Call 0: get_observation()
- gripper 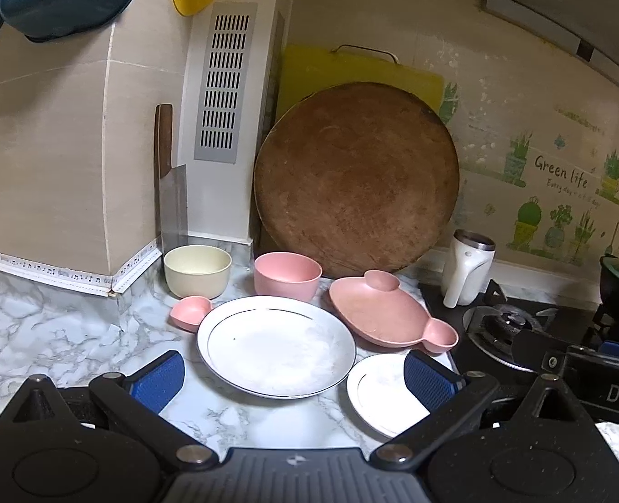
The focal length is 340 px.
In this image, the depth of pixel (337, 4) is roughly 59.2 centimeters.
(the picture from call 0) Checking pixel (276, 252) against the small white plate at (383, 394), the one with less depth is the small white plate at (383, 394).
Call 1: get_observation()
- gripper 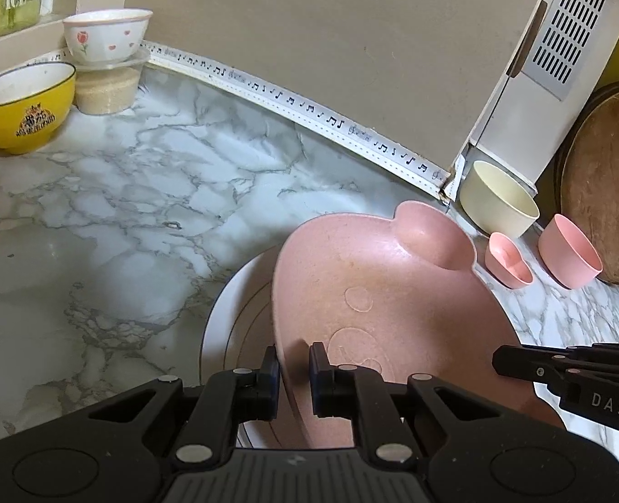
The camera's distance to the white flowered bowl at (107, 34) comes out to 26.3 centimeters.
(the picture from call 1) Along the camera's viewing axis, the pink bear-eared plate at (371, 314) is 21.2 centimeters out.
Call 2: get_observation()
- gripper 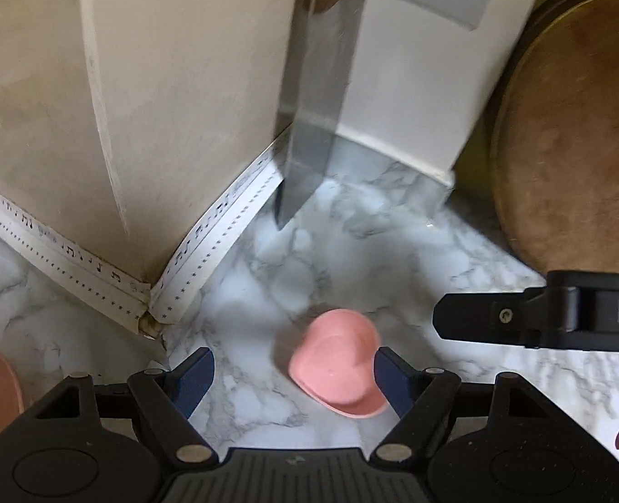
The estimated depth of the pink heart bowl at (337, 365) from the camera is 23.2 centimeters.
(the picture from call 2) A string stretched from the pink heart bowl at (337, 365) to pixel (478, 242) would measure 23.4 centimeters.
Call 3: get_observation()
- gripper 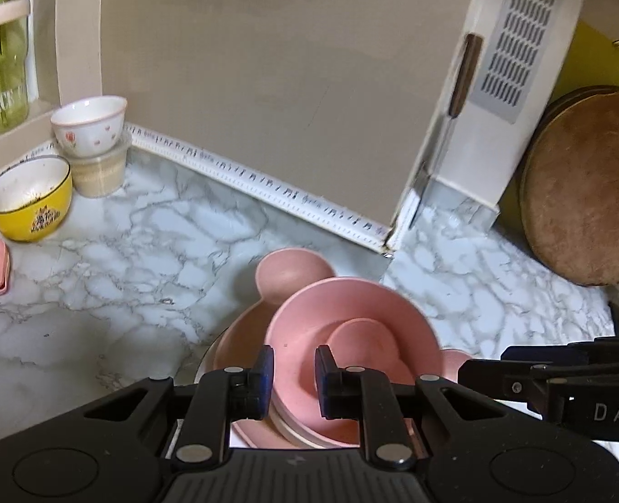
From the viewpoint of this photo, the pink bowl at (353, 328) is 23.8 centimeters away.
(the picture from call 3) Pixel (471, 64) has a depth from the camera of 33.9 centimeters.
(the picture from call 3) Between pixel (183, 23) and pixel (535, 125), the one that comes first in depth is pixel (183, 23).
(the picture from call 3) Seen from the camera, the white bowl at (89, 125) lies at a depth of 33.8 centimeters.
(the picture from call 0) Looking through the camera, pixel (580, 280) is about 79.0 centimeters away.
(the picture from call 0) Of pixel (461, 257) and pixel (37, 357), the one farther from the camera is pixel (461, 257).
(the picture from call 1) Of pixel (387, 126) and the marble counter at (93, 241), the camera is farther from pixel (387, 126).
